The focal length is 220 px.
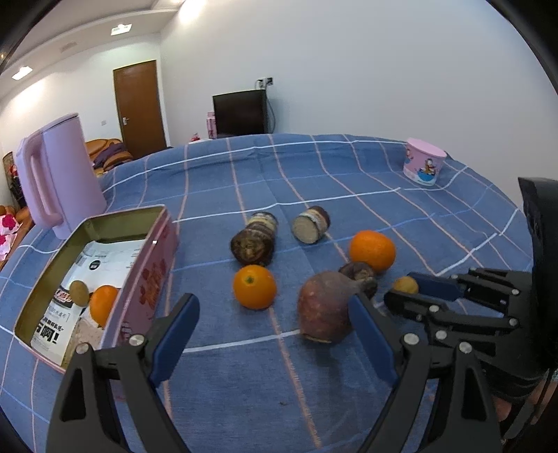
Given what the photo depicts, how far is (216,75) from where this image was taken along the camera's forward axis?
177.9 centimetres

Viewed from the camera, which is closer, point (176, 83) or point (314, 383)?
point (314, 383)

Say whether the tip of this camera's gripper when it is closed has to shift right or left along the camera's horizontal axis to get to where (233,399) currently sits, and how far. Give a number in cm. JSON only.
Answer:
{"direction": "left", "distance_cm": 2.5}

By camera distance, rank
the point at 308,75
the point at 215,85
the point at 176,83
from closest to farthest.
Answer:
the point at 308,75 → the point at 215,85 → the point at 176,83

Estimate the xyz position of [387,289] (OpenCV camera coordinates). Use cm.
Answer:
(10.7, 4.8, 17.6)

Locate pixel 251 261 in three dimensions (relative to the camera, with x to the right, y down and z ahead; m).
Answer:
(-0.020, 0.021, 0.195)

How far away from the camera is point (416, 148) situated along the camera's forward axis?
1.130 feet

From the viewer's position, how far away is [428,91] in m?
0.647

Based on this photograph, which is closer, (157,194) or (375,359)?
(375,359)

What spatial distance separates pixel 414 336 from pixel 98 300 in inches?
8.49

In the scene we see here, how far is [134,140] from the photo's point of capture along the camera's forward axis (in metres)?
3.120

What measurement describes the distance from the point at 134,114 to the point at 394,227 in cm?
444.1

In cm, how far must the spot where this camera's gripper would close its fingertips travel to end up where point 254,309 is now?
4.6

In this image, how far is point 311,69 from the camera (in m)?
1.081

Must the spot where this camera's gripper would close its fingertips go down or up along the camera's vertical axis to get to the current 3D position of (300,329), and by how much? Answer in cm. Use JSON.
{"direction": "down", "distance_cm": 2.9}

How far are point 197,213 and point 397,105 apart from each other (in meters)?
1.152

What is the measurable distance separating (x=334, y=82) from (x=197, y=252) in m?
1.355

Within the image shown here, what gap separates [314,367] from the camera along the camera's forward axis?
12.5 centimetres

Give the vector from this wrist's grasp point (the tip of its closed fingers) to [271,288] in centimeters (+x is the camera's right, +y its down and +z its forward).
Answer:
(-0.1, 0.3, 2.6)

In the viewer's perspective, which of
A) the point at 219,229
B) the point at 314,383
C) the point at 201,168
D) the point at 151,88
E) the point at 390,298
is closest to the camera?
the point at 314,383

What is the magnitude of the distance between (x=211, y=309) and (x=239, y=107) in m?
1.850

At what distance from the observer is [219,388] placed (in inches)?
4.45

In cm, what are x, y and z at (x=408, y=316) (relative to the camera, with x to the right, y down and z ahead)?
(9.5, 5.5, 12.0)

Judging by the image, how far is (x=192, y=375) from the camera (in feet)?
0.393

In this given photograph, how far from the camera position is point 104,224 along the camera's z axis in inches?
8.84

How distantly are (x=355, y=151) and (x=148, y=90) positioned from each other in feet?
14.310
